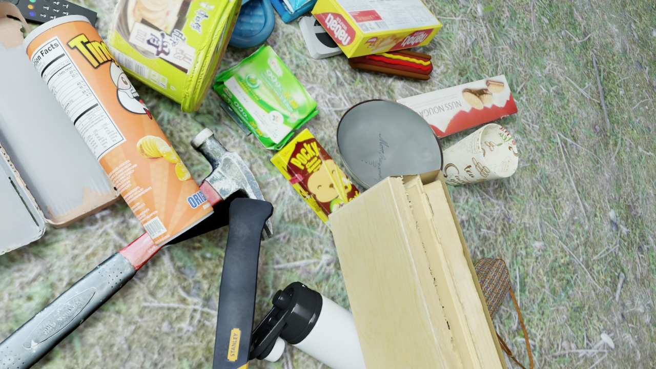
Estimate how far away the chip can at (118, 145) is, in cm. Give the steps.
Edge pixels: (46, 21), (186, 230)
Physical size across the view: about 23.3 cm
Apparent size = sqrt((186 - 46)^2 + (230 - 21)^2) = 252 px
Focal length: about 470 px
Distance = focal length * physical size / apparent size = 470 * 23.3 / 252 = 43.5 cm
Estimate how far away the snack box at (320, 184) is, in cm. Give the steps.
Edge pixels: (287, 144), (341, 207)
Physical size across the view: about 10.7 cm
Apparent size = sqrt((341 - 287)^2 + (207 - 144)^2) = 83 px
Distance = focal length * physical size / apparent size = 470 * 10.7 / 83 = 60.6 cm
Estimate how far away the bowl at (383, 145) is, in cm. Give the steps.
Edge pixels: (339, 153), (431, 127)
Physical size across the view: about 12.9 cm
Apparent size = sqrt((431 - 339)^2 + (153 - 127)^2) = 96 px
Distance = focal length * physical size / apparent size = 470 * 12.9 / 96 = 63.2 cm
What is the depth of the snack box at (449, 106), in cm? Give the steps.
Edge pixels: (399, 103), (505, 78)
Physical size across the view: about 17.7 cm
Apparent size = sqrt((505 - 399)^2 + (103 - 78)^2) = 109 px
Distance = focal length * physical size / apparent size = 470 * 17.7 / 109 = 76.3 cm
